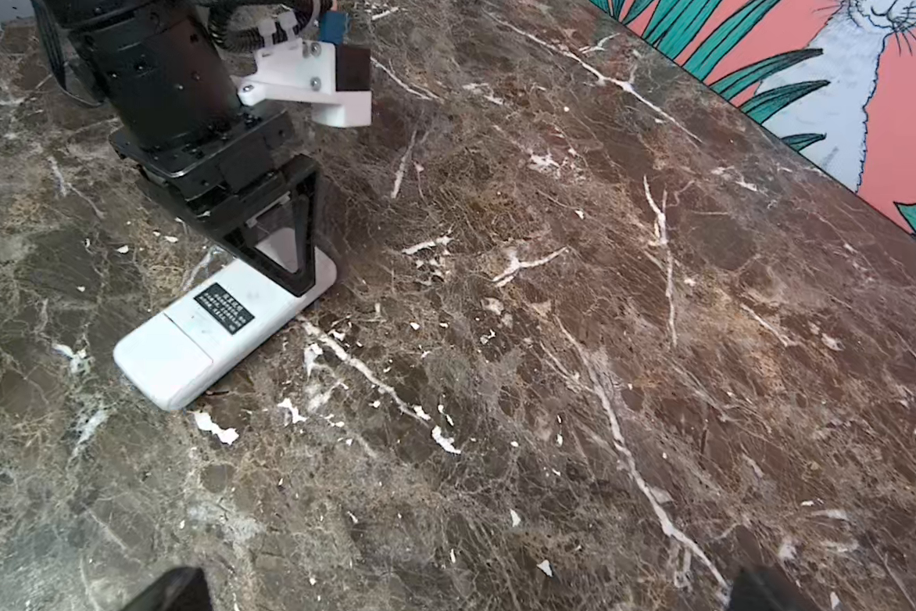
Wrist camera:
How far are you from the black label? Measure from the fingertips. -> 28.8 cm
